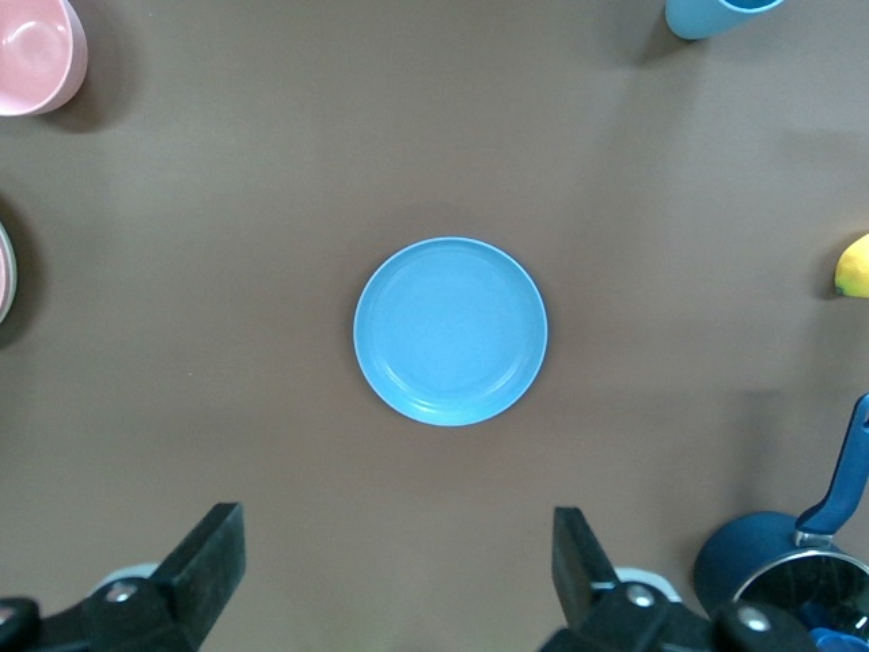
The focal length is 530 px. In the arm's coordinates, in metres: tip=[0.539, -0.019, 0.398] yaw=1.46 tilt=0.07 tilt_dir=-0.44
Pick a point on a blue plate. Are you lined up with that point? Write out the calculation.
Blue plate: at (448, 333)
Going straight down, the gripper lands at: (432, 315)
Error right in the image ≈ 0.016 m
Error up in the image ≈ -0.018 m
Image right, in the arm's axes = (cos(yaw), sin(yaw)) = (cos(1.46), sin(1.46)) = (0.111, 0.994)
Image up, in the arm's axes = (-sin(yaw), cos(yaw)) = (-0.994, 0.111)
Move = error right × image right + error up × image up = 0.016 × (0.111, 0.994) + (-0.018) × (-0.994, 0.111) = (0.020, 0.014) m
New position = tip + move = (0.539, -0.019) + (0.020, 0.014) = (0.559, -0.005) m
Length of the move = √(0.020² + 0.014²) = 0.024 m
Lined up (within 0.02 m)? 0.024 ≥ 0.02, so no
